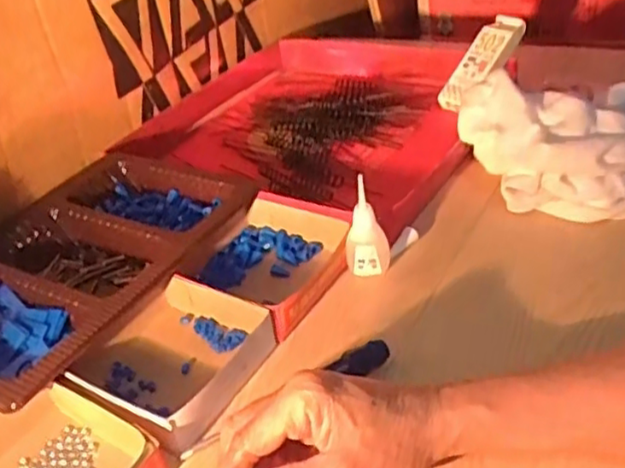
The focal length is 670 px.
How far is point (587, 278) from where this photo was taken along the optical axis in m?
0.60

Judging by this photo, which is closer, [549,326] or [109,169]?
[549,326]

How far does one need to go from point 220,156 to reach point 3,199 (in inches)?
9.07

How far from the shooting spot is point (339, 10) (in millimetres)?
1031

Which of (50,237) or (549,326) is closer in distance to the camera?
(549,326)

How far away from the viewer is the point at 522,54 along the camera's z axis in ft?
2.86

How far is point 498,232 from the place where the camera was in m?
0.60

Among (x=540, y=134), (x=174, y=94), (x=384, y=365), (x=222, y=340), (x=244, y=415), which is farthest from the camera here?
(x=174, y=94)

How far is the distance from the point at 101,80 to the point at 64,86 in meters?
0.05

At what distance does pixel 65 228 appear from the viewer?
625 mm

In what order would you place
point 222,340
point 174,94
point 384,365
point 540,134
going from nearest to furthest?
point 384,365
point 222,340
point 540,134
point 174,94

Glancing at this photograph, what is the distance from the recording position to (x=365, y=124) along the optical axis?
72.1 centimetres

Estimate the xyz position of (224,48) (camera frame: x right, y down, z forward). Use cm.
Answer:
(-10.9, -22.9, 82.6)

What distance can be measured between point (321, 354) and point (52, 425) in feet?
0.65

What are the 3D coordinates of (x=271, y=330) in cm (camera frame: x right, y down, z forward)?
(-3.0, 7.0, 49.0)

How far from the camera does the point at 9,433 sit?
0.46 meters

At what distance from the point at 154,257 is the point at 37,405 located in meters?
0.15

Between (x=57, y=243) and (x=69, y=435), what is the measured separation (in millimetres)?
217

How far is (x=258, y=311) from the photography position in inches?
19.38

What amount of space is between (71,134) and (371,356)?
0.39 meters

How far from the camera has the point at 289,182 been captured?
673 mm

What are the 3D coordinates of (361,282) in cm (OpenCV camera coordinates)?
(4.0, 3.9, 54.7)

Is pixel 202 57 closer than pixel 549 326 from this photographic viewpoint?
No
